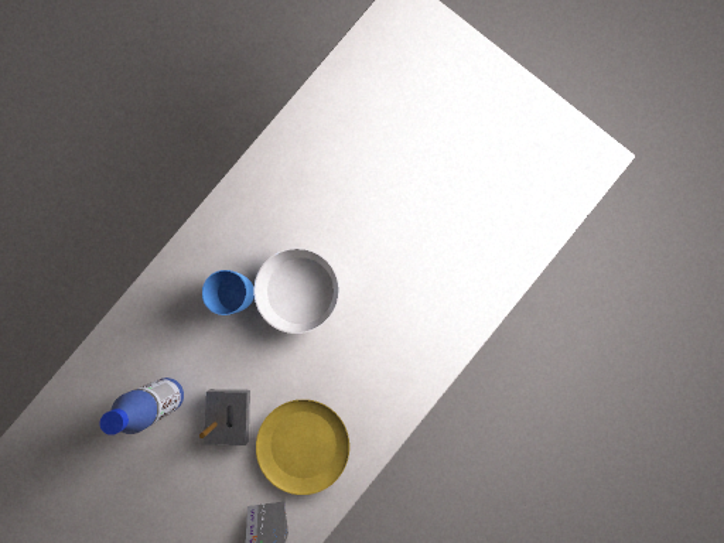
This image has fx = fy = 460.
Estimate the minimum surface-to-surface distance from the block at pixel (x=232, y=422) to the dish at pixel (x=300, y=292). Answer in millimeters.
115
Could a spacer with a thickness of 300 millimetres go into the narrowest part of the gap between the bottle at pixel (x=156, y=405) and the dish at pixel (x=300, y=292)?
No
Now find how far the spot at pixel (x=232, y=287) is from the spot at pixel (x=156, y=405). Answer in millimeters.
209
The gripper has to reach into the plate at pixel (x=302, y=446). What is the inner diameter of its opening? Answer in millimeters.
147
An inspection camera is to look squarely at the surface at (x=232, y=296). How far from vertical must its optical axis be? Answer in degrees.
0
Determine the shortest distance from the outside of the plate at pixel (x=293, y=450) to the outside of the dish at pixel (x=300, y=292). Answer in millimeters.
110
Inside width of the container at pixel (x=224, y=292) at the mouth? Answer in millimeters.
65
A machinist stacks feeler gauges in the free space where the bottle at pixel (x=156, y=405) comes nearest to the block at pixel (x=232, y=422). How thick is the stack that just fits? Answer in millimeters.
42
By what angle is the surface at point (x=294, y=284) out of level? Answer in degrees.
0
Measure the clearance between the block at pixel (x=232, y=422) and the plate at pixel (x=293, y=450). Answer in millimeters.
15
